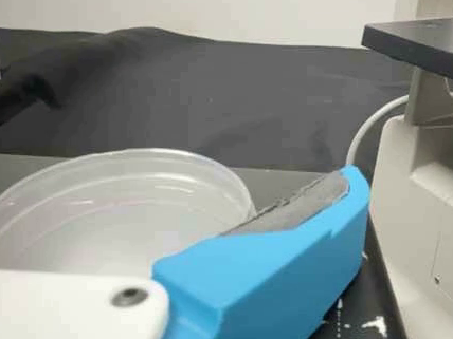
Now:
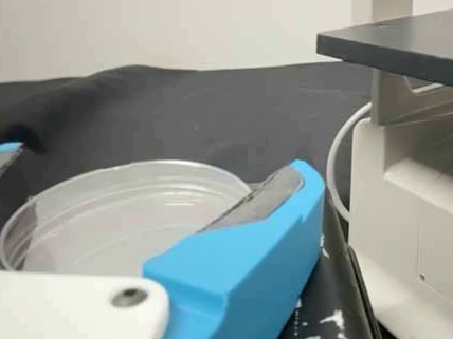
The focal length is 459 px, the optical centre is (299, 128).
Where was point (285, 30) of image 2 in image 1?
[307, 10]
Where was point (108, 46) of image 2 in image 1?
[126, 5]
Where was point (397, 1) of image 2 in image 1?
[445, 0]
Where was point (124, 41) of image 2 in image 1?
[143, 1]
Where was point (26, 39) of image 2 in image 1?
out of view
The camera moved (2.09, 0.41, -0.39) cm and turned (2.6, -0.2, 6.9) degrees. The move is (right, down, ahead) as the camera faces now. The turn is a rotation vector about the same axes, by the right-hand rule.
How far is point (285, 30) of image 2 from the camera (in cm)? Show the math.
Same point in image 1: (307, 10)
Lens distortion: small
With the camera's turn undone = (307, 10) rotated by (-2.6, 0.2, -6.9) degrees = (296, 32)
Shift in x = 296 - 285 = 11 px
Pixels from centre = 296 - 299 = -3 px
Depth = (focal length * move right - pixels from centre * move ahead) / shift = (459 * 2.09 - (-3) * (-0.39)) / 11 = (959.31 - 1.17) / 11 = 958.14 / 11 = 87.1 cm
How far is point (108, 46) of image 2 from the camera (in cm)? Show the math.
Same point in image 1: (126, 5)
Lens distortion: small
With the camera's turn undone = (126, 5) rotated by (-2.6, 0.2, -6.9) degrees = (117, 48)
Shift in x = 117 - 108 = 9 px, too small to triangulate
Estimated depth: about 92.2 cm
